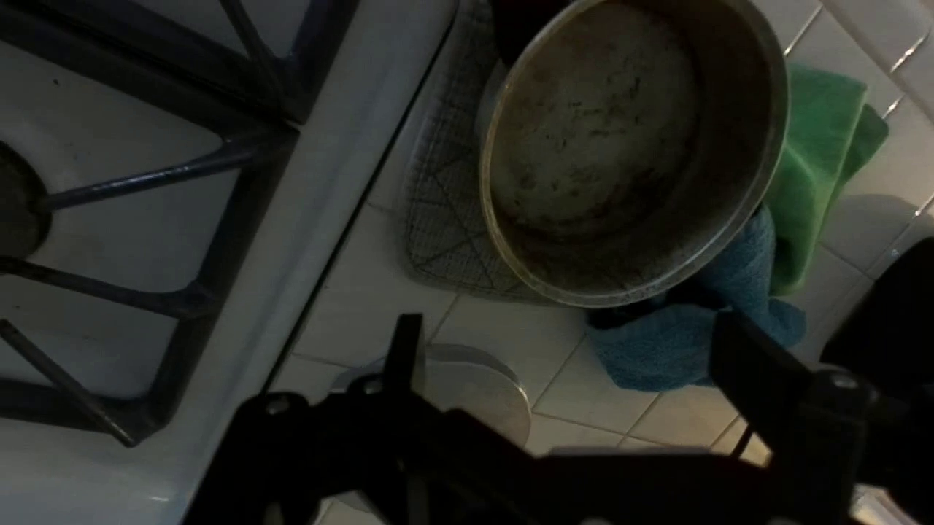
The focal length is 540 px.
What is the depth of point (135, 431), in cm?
33.3
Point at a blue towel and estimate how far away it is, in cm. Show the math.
Position in the image: (653, 351)
Edges: (611, 378), (769, 281)
Size in pixels = √((769 - 611)² + (378 - 281)²) = 185 px
Physical size ≈ 12.3 cm
Depth = focal length × physical size / size in pixels = 540 × 12.3 / 185 = 35.9 cm
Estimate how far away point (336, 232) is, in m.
0.31
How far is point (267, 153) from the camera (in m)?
0.27
